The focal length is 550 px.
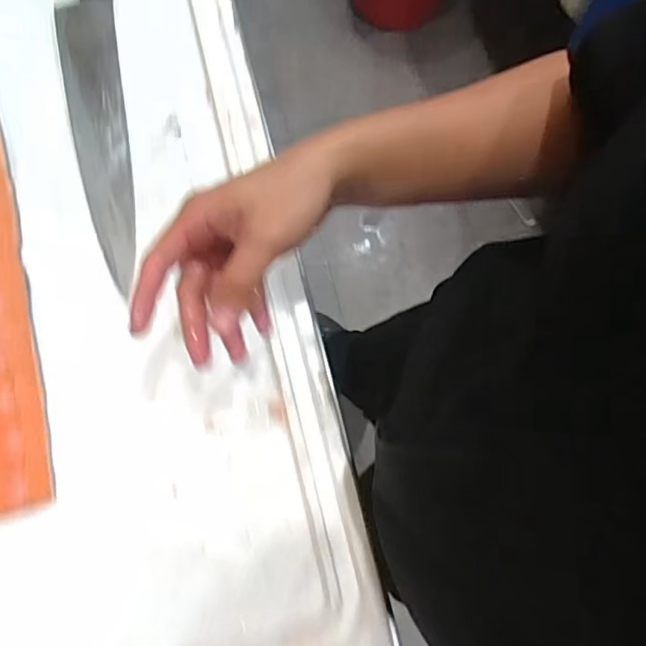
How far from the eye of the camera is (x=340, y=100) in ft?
5.567

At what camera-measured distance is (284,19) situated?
1.792 m

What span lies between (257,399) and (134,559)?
152mm

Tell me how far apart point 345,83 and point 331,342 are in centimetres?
84.9

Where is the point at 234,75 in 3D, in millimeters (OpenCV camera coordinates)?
(-88, -235, 518)

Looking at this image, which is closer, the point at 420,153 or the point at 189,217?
the point at 189,217

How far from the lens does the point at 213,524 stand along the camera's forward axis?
16.14 inches

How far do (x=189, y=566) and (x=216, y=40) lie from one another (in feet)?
1.575

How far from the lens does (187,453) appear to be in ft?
1.385

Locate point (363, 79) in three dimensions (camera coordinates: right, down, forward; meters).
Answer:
(0.107, -0.734, 1.697)

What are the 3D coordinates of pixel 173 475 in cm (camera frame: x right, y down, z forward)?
(-11.9, 12.0, 41.7)

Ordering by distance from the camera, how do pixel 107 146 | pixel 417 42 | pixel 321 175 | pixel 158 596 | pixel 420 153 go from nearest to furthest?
pixel 321 175, pixel 420 153, pixel 158 596, pixel 107 146, pixel 417 42

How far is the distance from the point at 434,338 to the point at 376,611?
7.99 inches

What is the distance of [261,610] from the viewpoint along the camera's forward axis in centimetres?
39.7

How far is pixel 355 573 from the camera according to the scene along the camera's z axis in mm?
412

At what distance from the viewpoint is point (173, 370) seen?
1.443 ft

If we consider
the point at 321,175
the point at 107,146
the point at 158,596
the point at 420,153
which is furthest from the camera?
the point at 107,146

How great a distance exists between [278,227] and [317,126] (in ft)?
4.935

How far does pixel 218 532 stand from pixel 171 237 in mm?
231

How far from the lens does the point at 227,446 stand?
0.428 metres

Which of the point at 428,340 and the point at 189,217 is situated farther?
the point at 428,340

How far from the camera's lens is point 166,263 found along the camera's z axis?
0.316m

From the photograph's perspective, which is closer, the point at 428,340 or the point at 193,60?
the point at 428,340
